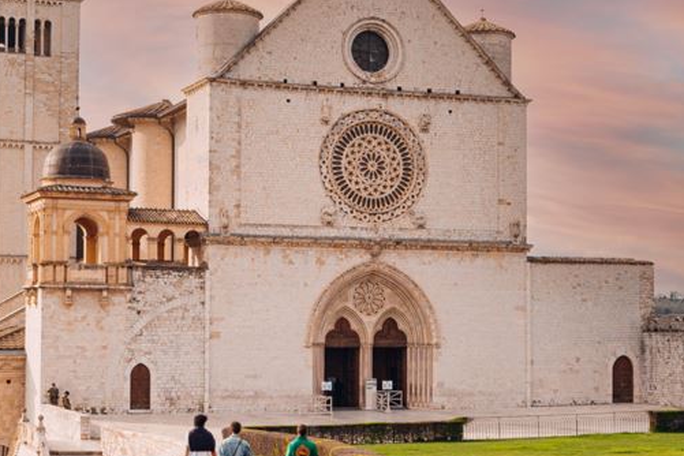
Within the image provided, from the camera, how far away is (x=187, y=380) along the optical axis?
4375 cm

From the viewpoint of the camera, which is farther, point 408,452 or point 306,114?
point 306,114

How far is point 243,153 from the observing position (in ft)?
148

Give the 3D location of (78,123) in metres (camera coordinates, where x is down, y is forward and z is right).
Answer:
(-3.67, 45.31, -9.24)

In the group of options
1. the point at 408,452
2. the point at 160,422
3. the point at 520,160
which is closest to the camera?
the point at 408,452

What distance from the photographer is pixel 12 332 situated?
46.0m

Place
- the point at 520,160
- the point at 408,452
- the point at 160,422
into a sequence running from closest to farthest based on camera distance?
the point at 408,452 → the point at 160,422 → the point at 520,160

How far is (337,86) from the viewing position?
46533 mm

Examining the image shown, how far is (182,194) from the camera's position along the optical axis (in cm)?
4812

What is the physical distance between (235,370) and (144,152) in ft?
37.2

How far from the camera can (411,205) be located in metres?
48.1

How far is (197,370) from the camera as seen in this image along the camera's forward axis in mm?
43902

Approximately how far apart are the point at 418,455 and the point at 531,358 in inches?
708

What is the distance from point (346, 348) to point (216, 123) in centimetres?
965

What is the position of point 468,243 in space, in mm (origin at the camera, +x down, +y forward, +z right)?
(580, 48362, 4659)

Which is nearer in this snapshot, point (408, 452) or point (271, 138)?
point (408, 452)

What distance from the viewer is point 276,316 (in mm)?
45315

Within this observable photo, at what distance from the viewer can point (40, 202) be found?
4287 cm

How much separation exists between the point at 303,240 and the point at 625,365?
541 inches

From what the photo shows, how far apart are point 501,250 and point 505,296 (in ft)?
5.67

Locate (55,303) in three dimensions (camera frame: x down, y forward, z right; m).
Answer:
(2.47, 42.05, -9.36)

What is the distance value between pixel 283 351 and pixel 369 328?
377cm

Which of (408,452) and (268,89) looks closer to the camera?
(408,452)
